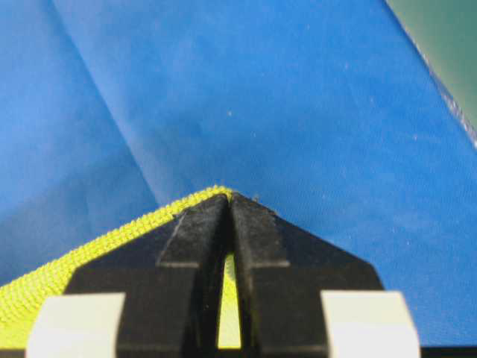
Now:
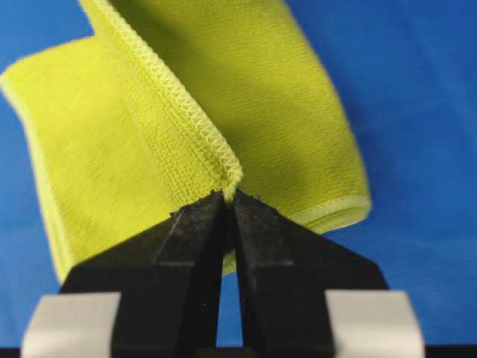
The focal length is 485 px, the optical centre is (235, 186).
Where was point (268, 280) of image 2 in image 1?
on the gripper
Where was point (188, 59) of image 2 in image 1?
out of view
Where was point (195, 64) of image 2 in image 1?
out of view
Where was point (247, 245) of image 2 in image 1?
on the gripper
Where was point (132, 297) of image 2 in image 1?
on the gripper
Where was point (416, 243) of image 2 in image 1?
out of view
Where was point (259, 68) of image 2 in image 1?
out of view
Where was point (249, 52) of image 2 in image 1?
out of view
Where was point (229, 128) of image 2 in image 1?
out of view
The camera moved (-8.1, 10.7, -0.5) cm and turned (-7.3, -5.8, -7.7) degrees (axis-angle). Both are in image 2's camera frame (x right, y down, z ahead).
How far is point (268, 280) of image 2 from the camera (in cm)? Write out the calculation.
Match in image 1: it moves with the camera, so can't triangulate
Depth ≈ 8.2 cm
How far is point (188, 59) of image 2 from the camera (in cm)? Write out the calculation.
Match in image 1: out of view, so can't triangulate
Depth ≈ 21.5 cm
